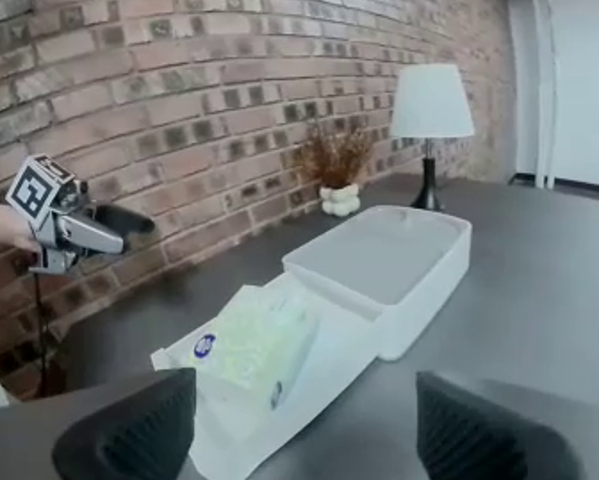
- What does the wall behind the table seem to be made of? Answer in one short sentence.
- The wall seems to be made of brick.
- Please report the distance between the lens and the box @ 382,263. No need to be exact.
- about 35 centimeters
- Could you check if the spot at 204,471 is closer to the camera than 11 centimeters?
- nope
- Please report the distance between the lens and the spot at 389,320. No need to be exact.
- about 27 centimeters
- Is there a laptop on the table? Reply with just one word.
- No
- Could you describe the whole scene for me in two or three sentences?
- A white box sits on a dark grey table with its lower, tray-like part pulled toward the camera, holding a pale green soft pack. Behind it are a lamp with a white shade and a small white vase of dried brown plants, next to a brick wall. Two dark gripper fingers show at the bottom, and another gripper with a black-and-white square marker is at the left.
